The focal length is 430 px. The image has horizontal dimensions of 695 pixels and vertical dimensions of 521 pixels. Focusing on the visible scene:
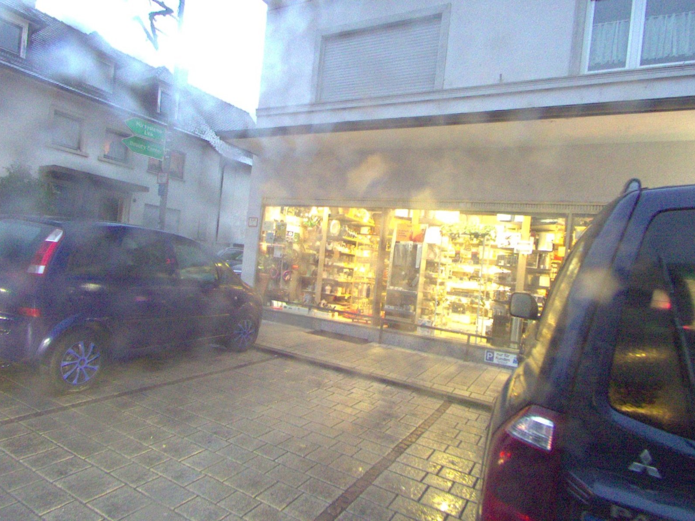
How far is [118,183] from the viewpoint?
16.7 meters

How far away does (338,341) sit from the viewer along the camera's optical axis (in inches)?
310

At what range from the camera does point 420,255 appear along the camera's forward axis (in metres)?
8.14

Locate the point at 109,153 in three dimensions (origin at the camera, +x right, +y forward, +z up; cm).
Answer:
(-1009, 1777, 435)

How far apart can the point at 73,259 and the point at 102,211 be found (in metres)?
16.0

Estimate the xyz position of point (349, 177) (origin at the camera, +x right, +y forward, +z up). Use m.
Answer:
(0.03, 8.49, 1.57)

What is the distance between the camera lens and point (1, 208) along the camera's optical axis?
529 inches

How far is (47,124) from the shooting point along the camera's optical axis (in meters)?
15.5

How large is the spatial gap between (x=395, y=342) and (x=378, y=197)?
103 inches

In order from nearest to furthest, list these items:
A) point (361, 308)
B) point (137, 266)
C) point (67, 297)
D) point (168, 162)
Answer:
point (67, 297) < point (137, 266) < point (168, 162) < point (361, 308)

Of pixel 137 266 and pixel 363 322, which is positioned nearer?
pixel 137 266

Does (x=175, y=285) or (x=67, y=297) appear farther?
(x=175, y=285)

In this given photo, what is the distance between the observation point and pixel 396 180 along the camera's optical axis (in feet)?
26.5

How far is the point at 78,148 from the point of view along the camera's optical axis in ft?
54.7

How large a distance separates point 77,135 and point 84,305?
16251 millimetres

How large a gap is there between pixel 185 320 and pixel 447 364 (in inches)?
158

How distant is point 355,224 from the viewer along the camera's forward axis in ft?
34.0

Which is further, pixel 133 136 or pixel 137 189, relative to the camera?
pixel 137 189

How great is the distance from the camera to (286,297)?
32.0 ft

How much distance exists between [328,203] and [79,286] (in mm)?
5540

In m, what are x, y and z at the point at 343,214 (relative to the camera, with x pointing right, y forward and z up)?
(-0.09, 9.11, 0.94)

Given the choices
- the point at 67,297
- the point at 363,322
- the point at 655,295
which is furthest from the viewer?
the point at 363,322

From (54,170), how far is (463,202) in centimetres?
1491
